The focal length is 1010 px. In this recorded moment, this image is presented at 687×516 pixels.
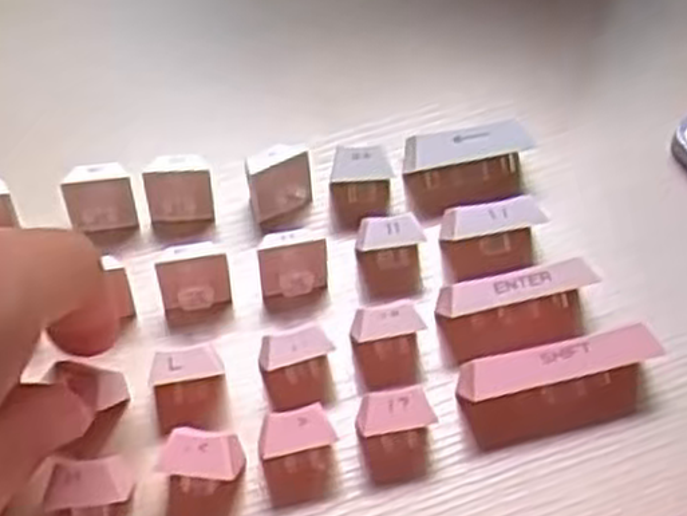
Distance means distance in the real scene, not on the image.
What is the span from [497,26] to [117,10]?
0.126 m

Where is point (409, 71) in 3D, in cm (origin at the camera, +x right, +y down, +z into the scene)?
(2.1, -6.0, 32.6)

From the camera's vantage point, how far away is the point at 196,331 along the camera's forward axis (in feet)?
0.871

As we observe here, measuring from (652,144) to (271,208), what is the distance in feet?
0.395

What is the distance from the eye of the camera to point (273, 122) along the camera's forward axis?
0.312 meters

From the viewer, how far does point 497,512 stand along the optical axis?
23.5 centimetres

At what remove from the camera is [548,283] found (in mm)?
257

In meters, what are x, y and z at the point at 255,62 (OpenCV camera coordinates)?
(-0.028, -0.062, 0.325)

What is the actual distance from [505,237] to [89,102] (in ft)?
0.446

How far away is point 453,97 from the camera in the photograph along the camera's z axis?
0.319m

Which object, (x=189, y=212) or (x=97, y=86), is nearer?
(x=189, y=212)

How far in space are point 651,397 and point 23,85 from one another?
0.209 meters

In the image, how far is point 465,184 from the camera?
29.1 centimetres

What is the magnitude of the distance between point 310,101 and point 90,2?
0.274ft

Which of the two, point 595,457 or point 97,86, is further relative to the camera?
point 97,86

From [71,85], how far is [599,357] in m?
0.183

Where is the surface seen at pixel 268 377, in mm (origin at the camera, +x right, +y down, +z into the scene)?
(-19, 30, 253)

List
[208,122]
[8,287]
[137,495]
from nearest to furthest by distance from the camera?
[8,287]
[137,495]
[208,122]

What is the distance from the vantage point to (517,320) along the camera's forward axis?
0.865 ft

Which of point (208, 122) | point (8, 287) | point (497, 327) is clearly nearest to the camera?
point (8, 287)

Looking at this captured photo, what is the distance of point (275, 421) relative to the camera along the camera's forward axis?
0.767ft

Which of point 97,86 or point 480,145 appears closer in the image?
point 480,145

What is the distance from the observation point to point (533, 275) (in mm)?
257
